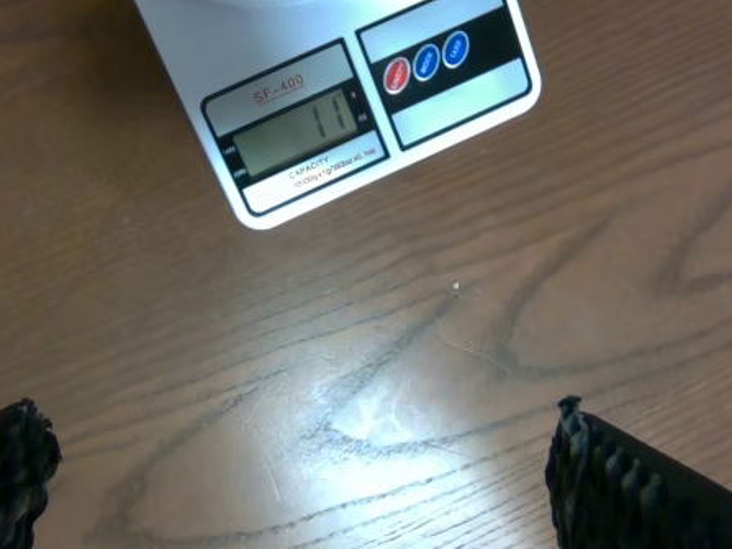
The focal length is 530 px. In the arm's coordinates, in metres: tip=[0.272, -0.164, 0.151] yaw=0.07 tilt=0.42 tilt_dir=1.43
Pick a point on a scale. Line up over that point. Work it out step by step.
Scale: pixel (346, 63)
Where the gripper would land: (273, 310)
Gap right in the image ~ 0.030 m
Gap up in the image ~ 0.110 m
Image right, in the arm's axes = (cos(yaw), sin(yaw)) = (cos(0.07), sin(0.07)) = (0.998, 0.070)
Image up, in the arm's axes = (-sin(yaw), cos(yaw)) = (-0.070, 0.998)
Move = gap right * image right + gap up * image up = 0.030 * (0.998, 0.070) + 0.110 * (-0.070, 0.998) = (0.022, 0.112) m
Goal = tip + move = (0.272, -0.164) + (0.022, 0.112) = (0.294, -0.052) m
Distance to move = sqrt(0.022**2 + 0.112**2) = 0.114 m
Lined up before the move (within 0.02 m)? 0.114 >= 0.02, so no
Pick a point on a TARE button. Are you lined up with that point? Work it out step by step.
TARE button: pixel (456, 48)
Where the gripper would land: (273, 310)
Gap right in the image ~ 0.079 m
Gap up in the image ~ 0.119 m
Image right, in the arm's axes = (cos(yaw), sin(yaw)) = (cos(0.07), sin(0.07)) = (0.998, 0.070)
Image up, in the arm's axes = (-sin(yaw), cos(yaw)) = (-0.070, 0.998)
Move = gap right * image right + gap up * image up = 0.079 * (0.998, 0.070) + 0.119 * (-0.070, 0.998) = (0.071, 0.124) m
Goal = tip + move = (0.272, -0.164) + (0.071, 0.124) = (0.343, -0.040) m
Distance to move = sqrt(0.071**2 + 0.124**2) = 0.143 m
Lined up (within 0.02 m)? 0.143 >= 0.02, so no
